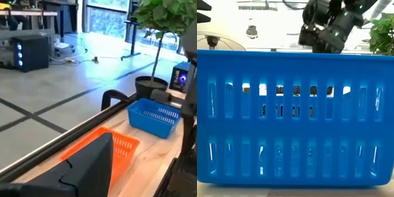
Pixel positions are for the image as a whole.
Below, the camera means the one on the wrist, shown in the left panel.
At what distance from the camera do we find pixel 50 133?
2.075 meters

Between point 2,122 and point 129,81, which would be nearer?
point 2,122

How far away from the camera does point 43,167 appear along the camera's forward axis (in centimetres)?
49.1

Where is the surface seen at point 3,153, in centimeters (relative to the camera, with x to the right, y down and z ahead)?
(-72.0, 43.0, 179.3)

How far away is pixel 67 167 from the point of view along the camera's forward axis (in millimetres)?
70

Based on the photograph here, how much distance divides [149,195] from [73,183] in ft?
1.359

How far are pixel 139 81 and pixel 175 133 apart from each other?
9.59 inches

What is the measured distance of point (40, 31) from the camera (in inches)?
149.59

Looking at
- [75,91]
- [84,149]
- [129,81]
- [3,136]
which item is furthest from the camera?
[129,81]

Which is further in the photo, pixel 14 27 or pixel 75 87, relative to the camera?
pixel 14 27

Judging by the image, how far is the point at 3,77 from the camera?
330.2cm

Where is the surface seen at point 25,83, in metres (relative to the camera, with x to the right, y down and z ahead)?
(-0.978, -0.206, 3.146)

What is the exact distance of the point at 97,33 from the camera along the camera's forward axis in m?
5.454

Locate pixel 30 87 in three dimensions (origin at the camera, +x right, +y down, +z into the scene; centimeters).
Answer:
(-87.8, -14.7, 303.6)

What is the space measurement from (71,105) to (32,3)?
6.702 ft

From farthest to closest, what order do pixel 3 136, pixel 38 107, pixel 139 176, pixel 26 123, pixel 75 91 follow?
pixel 75 91, pixel 38 107, pixel 26 123, pixel 3 136, pixel 139 176

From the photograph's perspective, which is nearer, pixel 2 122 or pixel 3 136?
pixel 3 136

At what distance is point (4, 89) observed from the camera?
9.576 feet

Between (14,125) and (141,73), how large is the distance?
95.49 inches

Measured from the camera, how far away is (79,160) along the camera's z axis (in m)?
0.076

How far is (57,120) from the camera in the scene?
2.297m

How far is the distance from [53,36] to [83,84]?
1.318 metres

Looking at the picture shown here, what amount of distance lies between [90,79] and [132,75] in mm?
800
